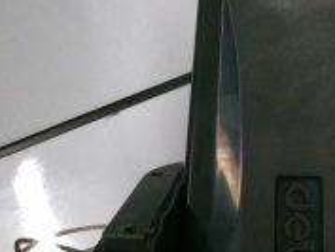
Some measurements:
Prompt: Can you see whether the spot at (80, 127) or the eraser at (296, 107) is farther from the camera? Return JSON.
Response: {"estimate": "spot at (80, 127)"}

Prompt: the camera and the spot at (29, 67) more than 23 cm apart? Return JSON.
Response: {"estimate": false}

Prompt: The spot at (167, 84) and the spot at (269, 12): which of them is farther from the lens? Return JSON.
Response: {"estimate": "spot at (167, 84)"}

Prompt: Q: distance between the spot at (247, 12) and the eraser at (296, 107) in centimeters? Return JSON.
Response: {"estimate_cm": 2.4}

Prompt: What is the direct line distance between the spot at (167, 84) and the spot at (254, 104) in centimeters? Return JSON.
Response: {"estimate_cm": 5.7}

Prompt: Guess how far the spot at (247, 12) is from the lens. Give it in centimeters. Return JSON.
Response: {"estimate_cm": 8.8}

